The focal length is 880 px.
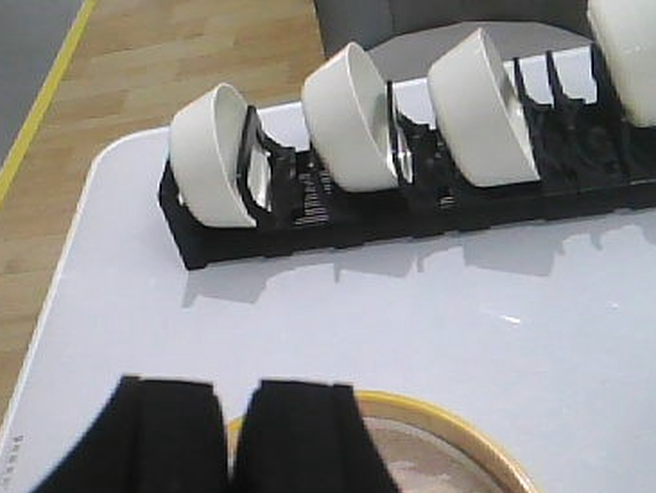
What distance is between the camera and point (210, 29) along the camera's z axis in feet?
9.18

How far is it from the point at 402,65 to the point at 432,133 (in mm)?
716

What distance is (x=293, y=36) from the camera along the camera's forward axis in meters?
2.65

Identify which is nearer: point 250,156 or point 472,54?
point 472,54

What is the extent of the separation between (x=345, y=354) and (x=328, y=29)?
937 mm

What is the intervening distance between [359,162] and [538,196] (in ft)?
0.43

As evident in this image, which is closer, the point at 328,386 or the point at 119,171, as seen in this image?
the point at 328,386

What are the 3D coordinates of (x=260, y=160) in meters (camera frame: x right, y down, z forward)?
(-0.056, -0.072, 0.729)

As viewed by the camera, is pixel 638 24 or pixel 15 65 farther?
pixel 15 65

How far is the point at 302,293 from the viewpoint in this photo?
0.66m

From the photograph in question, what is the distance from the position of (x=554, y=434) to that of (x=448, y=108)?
9.09 inches

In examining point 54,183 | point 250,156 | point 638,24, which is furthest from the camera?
point 54,183

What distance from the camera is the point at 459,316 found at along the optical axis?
0.62m

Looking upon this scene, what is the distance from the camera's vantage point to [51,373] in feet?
2.13

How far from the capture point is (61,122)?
256.6 cm

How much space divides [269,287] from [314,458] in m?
0.58

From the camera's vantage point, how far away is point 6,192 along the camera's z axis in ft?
7.67

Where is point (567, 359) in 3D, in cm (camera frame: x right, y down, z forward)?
(14.9, 7.1, 57.5)

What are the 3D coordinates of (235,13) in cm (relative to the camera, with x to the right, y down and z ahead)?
(-30.0, -75.8, 284.8)

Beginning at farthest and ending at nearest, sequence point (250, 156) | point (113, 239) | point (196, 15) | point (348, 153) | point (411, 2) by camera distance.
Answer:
1. point (196, 15)
2. point (411, 2)
3. point (113, 239)
4. point (250, 156)
5. point (348, 153)

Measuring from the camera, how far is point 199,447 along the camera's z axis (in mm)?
97

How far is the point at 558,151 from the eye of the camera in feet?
2.26

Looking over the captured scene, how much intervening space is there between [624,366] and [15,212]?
77.94 inches
